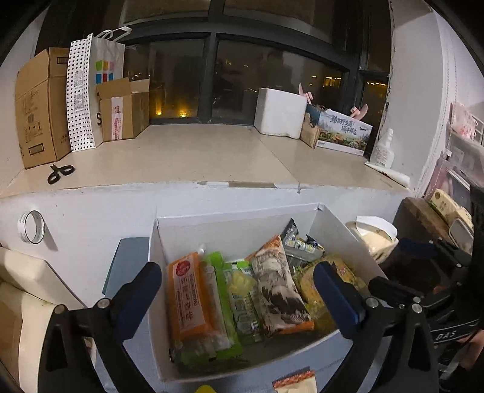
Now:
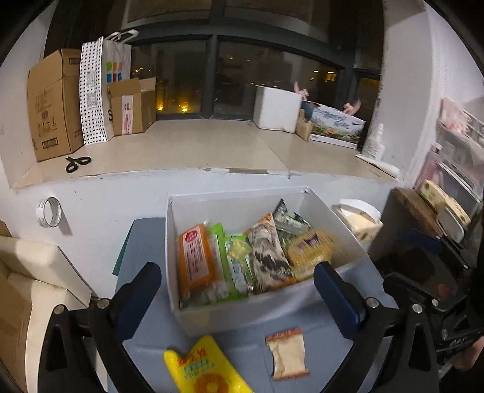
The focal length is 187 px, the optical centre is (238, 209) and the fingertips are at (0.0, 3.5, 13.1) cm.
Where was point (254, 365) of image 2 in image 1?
out of view
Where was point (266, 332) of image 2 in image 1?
[274, 377]
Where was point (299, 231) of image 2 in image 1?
[312, 256]
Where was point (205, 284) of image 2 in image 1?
[201, 335]
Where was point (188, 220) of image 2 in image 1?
[180, 247]
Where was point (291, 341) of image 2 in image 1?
[302, 385]
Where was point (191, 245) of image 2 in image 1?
[183, 281]
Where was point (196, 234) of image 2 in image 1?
[188, 266]
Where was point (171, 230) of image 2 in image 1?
[160, 258]
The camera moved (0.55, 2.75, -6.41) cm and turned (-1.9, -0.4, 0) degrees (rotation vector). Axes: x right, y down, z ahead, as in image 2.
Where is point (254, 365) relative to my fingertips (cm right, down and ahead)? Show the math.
Same point in image 1: out of view, so can't triangulate
Depth by eye: about 20.1 cm
Right of the camera: about 2.3 cm
Down from the camera: about 22.8 cm
Offset = (right, down, depth) - fingertips = (2.3, 22.8, 20.1) - (0.0, 3.5, 13.1) = (2.3, 19.3, 7.0) cm
Between the fingers? no
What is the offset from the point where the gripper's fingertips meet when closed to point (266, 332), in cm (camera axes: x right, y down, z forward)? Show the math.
Same point in image 1: (274, 377)
Lens distortion: too large to triangulate
Depth by eye: about 24.6 cm
Right of the camera: about 4.5 cm
Down from the camera: about 19.6 cm
Offset = (right, down, depth) - fingertips = (4.5, 19.6, 24.6) - (0.0, 3.5, 13.1) = (4.5, 16.1, 11.5) cm
Between the fingers? no
